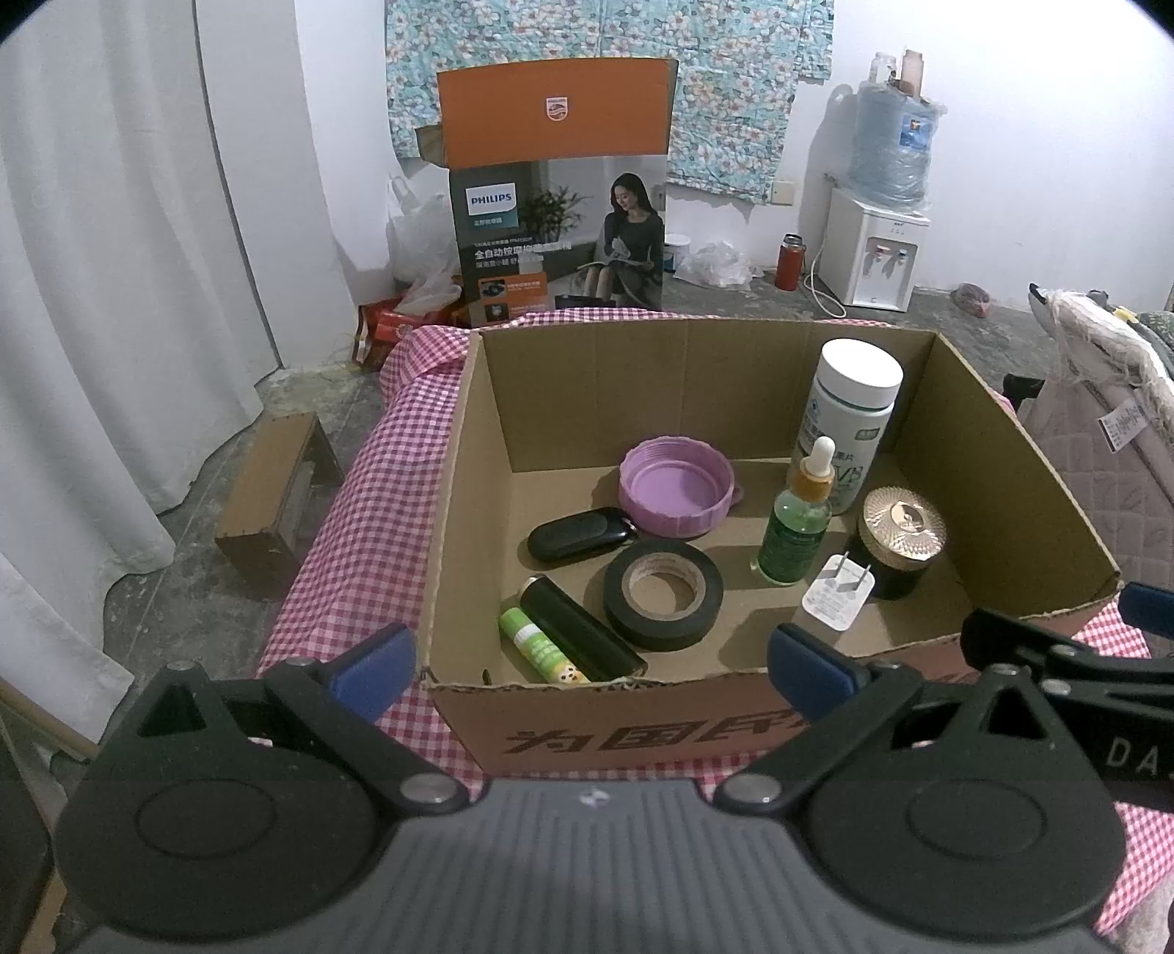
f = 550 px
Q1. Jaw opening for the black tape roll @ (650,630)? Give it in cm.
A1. Somewhere near 6.5 cm.

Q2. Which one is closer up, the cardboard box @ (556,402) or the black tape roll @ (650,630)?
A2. The black tape roll is closer.

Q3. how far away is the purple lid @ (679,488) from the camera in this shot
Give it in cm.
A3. It's 36.6 cm away.

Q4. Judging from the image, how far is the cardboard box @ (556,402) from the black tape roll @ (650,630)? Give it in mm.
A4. Straight line: 157 mm.

